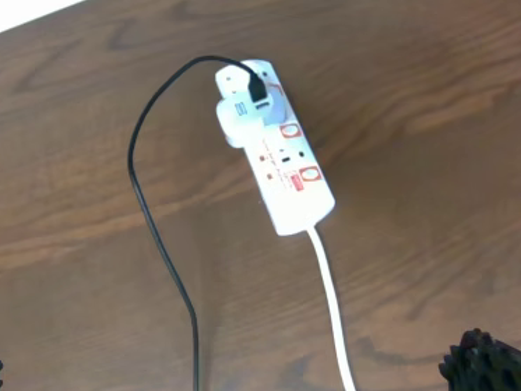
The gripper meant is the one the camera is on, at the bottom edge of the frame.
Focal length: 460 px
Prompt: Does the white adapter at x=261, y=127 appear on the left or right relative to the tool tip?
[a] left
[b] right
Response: [b]

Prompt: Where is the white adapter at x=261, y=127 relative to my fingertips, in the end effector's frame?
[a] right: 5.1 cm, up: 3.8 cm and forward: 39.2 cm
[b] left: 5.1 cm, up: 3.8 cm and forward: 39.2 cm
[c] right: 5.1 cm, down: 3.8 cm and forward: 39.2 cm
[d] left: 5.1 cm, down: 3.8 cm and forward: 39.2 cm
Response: [c]

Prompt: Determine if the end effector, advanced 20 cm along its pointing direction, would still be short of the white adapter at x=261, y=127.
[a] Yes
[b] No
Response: [a]

